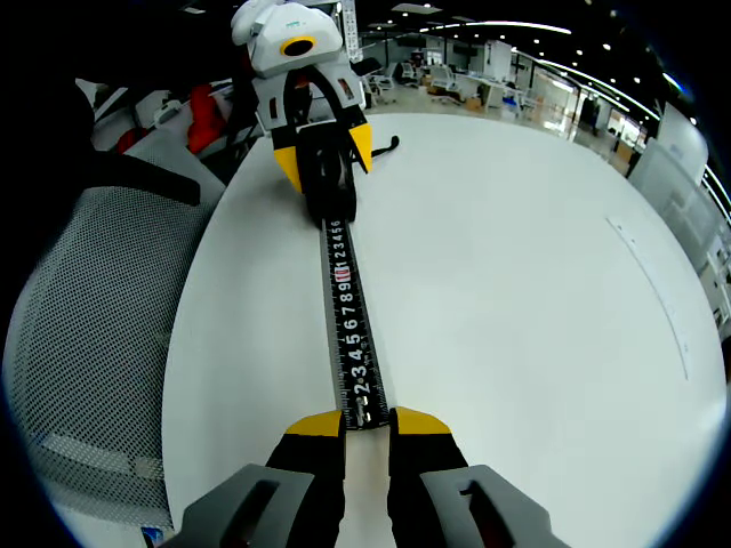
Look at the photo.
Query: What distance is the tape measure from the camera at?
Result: The estimated depth of the tape measure from the camera is 115 millimeters.
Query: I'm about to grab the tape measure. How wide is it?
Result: A grasp on the tape measure requires a jaw opening of about 26 millimeters.
